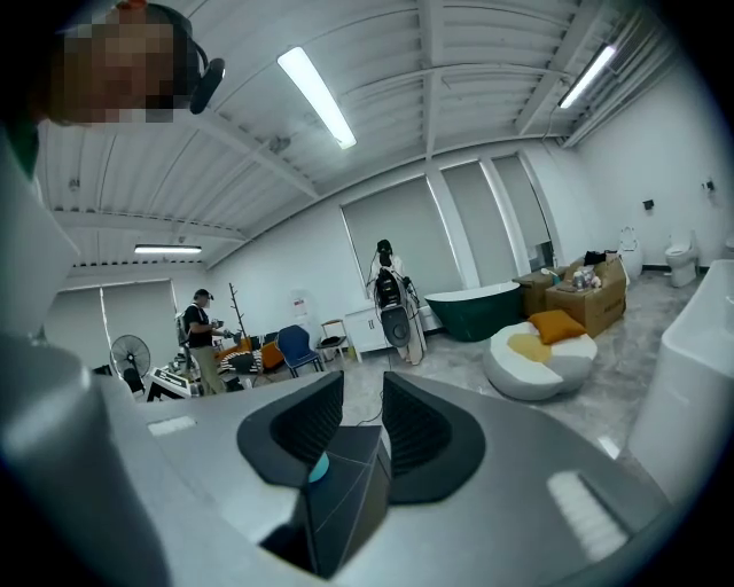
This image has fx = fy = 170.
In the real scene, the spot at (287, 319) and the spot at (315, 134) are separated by 3.45 metres, point to point.
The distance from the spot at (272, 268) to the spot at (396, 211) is 2.88 metres.
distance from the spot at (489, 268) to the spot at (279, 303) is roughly 4.33 metres
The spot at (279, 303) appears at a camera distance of 3.61 metres.
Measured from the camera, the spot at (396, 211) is 3.08 metres away.
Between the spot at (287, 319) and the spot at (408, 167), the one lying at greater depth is the spot at (287, 319).
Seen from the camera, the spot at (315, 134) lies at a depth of 1.88 metres.
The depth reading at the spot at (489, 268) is 2.79 metres.
